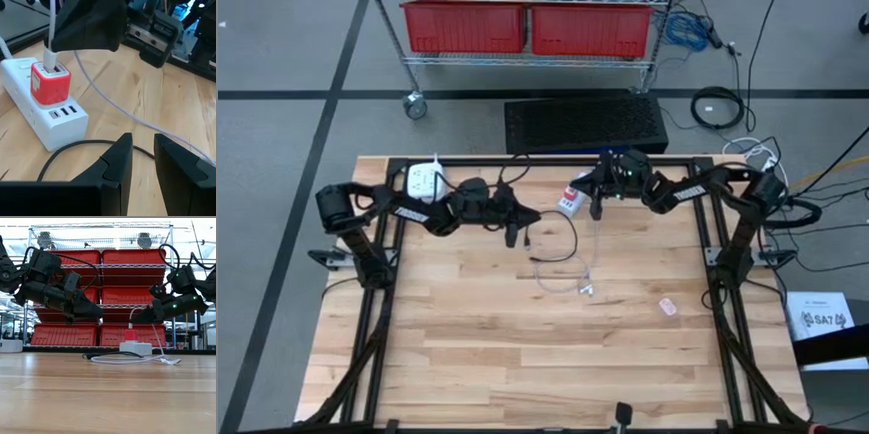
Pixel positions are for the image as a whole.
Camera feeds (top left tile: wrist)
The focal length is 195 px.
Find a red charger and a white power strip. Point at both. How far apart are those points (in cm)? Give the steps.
Red charger: at (50, 85), depth ≈ 19.0 cm
White power strip: at (53, 122), depth ≈ 19.3 cm
Gap in the image plane ≈ 3.7 cm
Depth gap = 19.3 - 19.0 = 0.3 cm
Straight-line distance = sqrt(gap in the image plane^2 + depth gap^2) = sqrt(3.7^2 + 0.3^2) = 3.7 cm
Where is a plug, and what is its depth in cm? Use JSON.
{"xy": [51, 59], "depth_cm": 18.6}
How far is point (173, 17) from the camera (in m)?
0.199
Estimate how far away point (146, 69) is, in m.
0.463
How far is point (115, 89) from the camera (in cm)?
35.2
